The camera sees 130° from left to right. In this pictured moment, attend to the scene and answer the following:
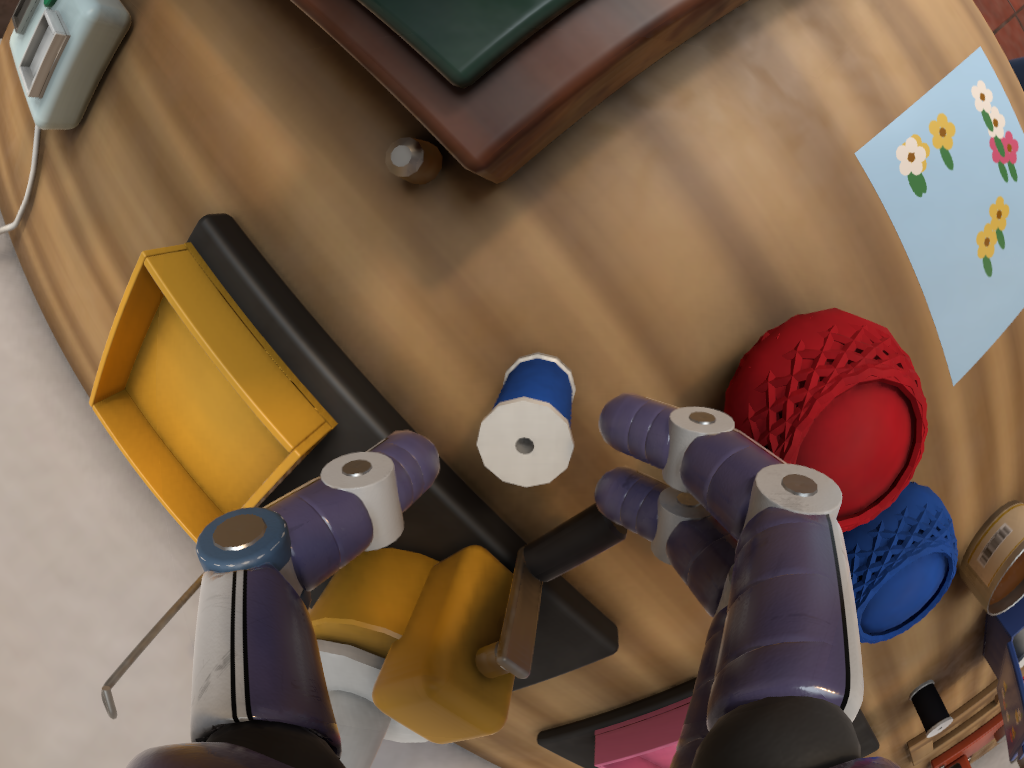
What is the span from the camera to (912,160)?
125 mm

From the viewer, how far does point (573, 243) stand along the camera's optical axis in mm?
164

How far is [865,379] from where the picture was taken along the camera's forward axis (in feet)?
0.345

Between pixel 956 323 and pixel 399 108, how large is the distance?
10.79 inches

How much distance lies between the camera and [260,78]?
0.504ft

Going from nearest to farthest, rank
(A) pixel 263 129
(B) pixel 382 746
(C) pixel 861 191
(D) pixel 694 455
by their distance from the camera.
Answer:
(D) pixel 694 455 → (C) pixel 861 191 → (A) pixel 263 129 → (B) pixel 382 746

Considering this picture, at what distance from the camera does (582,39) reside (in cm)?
10.1

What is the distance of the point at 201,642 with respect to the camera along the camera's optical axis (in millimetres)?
50

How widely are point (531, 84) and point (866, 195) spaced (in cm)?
14.5

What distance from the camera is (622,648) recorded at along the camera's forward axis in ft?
0.771

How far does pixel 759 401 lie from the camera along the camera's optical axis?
129 millimetres

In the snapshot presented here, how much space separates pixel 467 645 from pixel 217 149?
0.244m

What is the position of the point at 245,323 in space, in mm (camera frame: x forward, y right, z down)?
(168, -113, -26)

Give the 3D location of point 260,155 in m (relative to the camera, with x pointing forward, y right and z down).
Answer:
(0.167, -0.115, -0.104)

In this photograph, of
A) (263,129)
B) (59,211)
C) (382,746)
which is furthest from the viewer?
(382,746)

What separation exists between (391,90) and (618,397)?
0.373 feet

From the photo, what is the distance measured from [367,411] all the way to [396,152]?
10.2 centimetres

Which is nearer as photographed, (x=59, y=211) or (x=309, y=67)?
(x=309, y=67)

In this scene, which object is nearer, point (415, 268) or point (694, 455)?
point (694, 455)

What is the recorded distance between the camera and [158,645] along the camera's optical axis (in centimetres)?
19.2

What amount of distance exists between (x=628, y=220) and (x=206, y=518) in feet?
0.822

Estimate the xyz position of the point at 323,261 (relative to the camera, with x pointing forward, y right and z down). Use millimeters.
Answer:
(180, -82, -53)

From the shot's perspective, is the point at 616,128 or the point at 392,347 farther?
the point at 392,347
